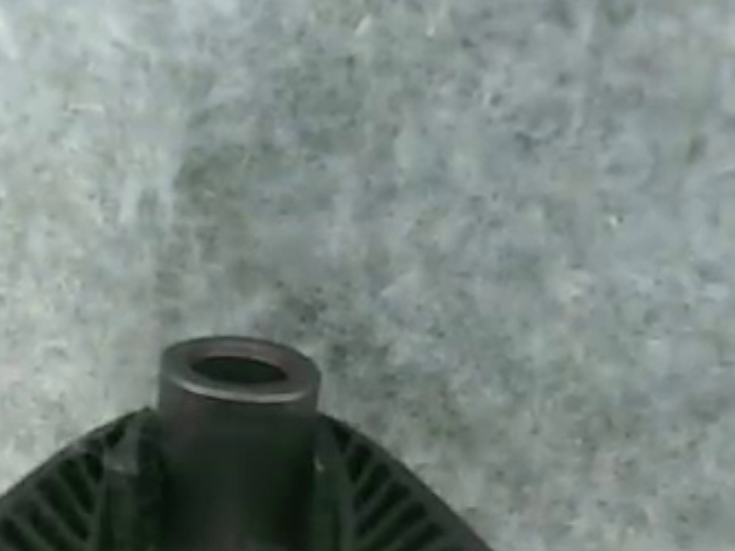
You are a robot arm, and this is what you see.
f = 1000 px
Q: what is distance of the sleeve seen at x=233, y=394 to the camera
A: 10.9 centimeters.
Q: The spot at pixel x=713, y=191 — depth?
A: 13.4 centimeters.
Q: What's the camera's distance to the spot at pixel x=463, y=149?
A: 13.2 centimeters.
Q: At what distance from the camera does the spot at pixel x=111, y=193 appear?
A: 13.2 centimeters.
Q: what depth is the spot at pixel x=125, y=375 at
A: 13.4 centimeters.
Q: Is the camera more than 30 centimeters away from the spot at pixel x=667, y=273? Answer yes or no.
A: No.
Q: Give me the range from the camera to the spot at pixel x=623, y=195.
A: 13.3 centimeters.
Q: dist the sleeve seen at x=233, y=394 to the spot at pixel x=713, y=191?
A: 6.9 centimeters.
